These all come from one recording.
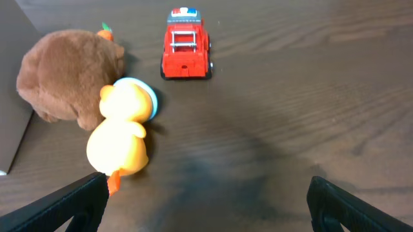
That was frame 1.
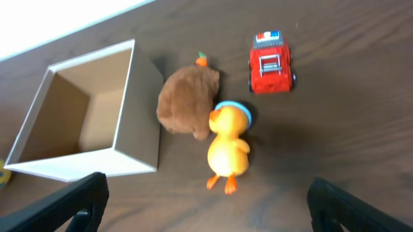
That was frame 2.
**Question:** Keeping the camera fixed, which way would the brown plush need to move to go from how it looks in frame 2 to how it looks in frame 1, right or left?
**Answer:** left

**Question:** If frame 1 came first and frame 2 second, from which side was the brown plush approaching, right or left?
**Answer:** left

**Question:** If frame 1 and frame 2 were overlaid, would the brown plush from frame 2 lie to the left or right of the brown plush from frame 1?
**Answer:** right

